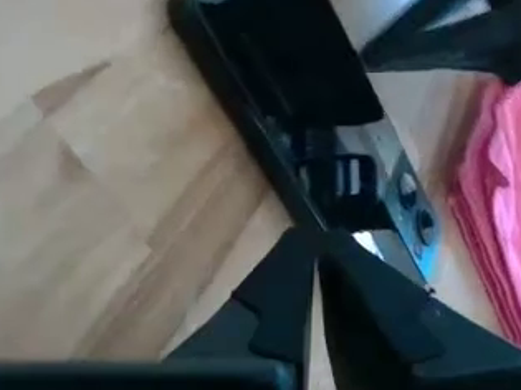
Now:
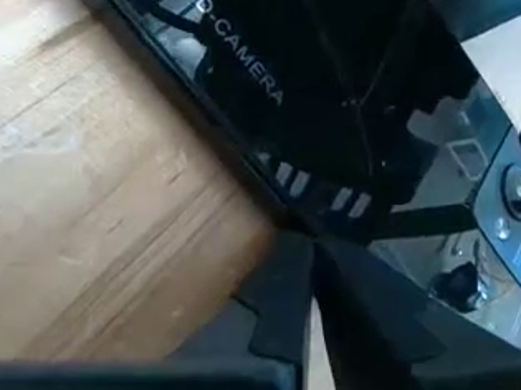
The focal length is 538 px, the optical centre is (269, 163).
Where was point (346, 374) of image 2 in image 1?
on the gripper
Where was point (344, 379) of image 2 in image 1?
on the gripper
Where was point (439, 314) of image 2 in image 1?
on the gripper
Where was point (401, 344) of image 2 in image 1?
on the gripper
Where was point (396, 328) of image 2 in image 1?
on the gripper
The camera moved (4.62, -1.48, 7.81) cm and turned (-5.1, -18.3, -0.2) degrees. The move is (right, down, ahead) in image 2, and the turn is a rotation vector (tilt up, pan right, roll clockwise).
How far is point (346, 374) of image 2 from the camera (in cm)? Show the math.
Same point in image 1: it moves with the camera, so can't triangulate
Depth ≈ 8.3 cm
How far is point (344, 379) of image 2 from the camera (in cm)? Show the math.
Same point in image 1: it moves with the camera, so can't triangulate
Depth ≈ 8.3 cm
